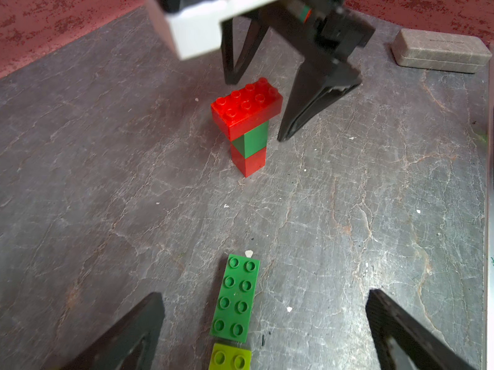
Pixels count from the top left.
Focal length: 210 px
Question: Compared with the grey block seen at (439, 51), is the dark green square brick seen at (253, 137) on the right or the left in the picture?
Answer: left

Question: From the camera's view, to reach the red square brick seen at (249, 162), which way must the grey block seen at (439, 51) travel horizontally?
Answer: left

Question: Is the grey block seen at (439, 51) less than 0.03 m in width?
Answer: No

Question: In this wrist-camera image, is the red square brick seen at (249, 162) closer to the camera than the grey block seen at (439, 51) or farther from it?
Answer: closer

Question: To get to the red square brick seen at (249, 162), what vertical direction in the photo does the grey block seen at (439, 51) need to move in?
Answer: down

